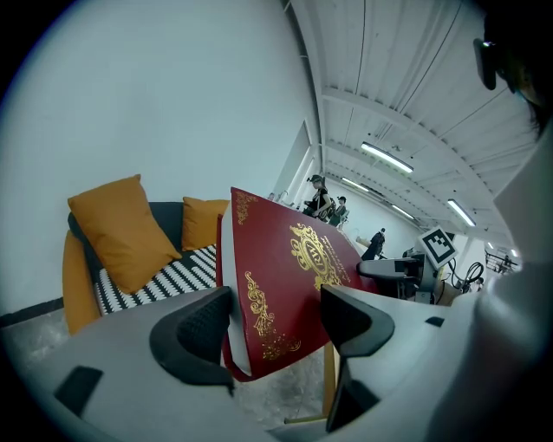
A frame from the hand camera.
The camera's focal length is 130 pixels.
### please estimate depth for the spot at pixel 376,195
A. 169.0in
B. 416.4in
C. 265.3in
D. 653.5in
A

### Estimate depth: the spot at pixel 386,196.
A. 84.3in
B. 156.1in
B

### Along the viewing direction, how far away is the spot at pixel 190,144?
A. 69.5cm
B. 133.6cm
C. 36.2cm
A

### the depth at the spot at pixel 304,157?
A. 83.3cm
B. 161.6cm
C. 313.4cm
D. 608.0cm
C

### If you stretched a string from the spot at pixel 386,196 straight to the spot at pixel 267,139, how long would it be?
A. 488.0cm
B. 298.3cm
A

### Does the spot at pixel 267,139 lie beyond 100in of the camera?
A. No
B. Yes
A

